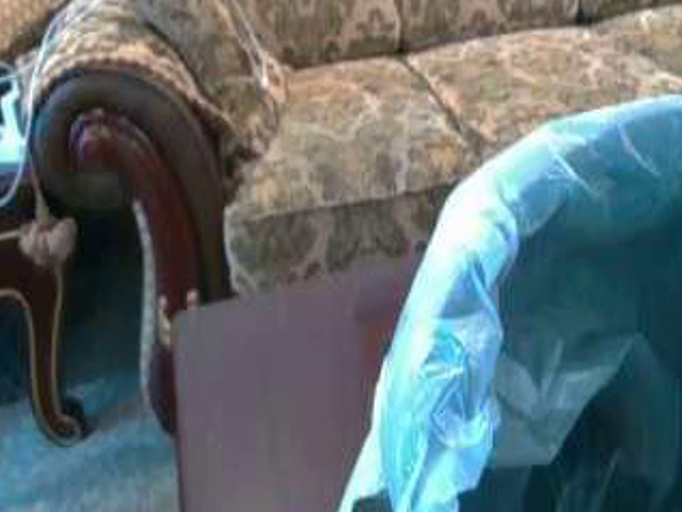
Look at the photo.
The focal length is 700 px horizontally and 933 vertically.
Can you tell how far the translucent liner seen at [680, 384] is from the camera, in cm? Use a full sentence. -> The distance from the camera to the translucent liner seen at [680, 384] is 30.3 centimeters.
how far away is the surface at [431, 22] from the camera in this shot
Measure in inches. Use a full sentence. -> The estimated depth of the surface at [431, 22] from the camera is 73.7 inches.
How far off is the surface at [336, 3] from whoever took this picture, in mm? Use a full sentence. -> The surface at [336, 3] lies at roughly 1817 millimeters from the camera.
